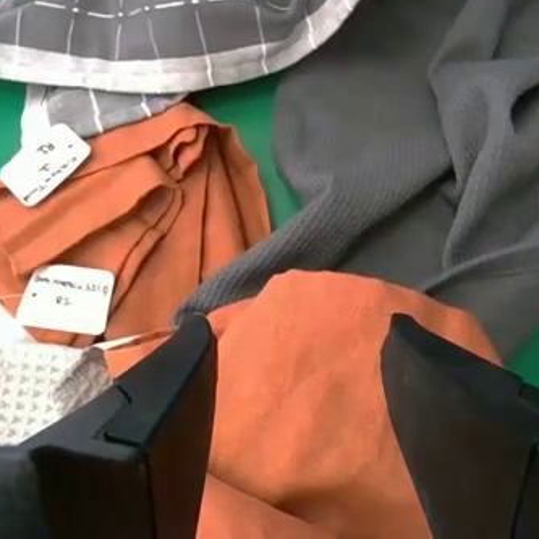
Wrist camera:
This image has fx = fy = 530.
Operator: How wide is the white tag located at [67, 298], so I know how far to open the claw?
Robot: 3.4 centimetres
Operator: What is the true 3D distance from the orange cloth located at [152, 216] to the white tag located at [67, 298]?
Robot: 6.5 centimetres
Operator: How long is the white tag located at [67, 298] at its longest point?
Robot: 4.9 centimetres
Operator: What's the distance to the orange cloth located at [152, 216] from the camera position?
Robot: 29.6 centimetres
